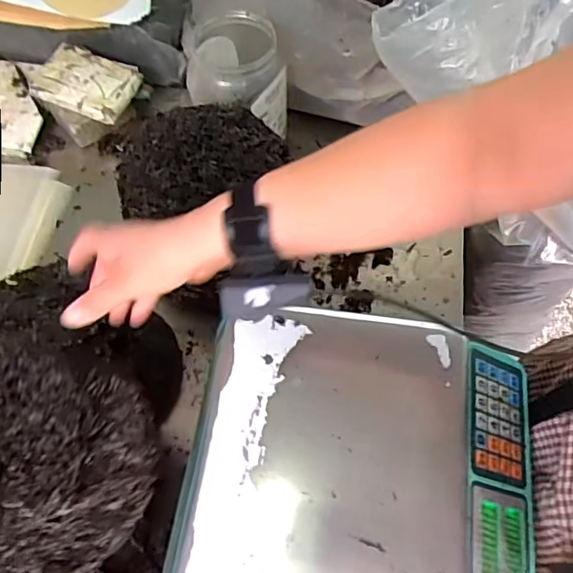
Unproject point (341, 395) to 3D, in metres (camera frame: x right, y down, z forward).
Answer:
(0.050, 0.101, 0.497)

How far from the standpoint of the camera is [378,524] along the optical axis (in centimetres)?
44.6

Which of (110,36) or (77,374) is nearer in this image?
(77,374)

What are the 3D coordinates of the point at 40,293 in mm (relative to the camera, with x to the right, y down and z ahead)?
(-329, 9, 722)

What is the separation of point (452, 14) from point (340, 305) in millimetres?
377

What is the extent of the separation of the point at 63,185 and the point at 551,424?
73.6 centimetres

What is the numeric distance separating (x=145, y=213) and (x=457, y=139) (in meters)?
0.38

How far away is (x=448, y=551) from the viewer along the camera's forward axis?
1.439 feet

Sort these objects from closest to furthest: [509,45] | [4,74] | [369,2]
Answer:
[509,45]
[369,2]
[4,74]

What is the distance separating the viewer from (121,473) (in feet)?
1.48

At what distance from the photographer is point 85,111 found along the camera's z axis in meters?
0.82

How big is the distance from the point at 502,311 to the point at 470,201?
0.70m

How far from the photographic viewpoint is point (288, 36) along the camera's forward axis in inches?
28.08

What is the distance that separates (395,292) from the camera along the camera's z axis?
2.474ft

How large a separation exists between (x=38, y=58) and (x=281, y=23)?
1.575 feet

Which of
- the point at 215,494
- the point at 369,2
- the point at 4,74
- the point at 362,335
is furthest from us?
the point at 4,74

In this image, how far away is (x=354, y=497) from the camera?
456 millimetres

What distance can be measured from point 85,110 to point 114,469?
1.916 ft

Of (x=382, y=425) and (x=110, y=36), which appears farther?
(x=110, y=36)

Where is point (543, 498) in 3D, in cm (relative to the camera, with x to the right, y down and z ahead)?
(24.9, 20.5, 52.3)

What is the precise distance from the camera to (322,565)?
0.43m

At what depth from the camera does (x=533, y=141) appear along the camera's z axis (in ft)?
0.99
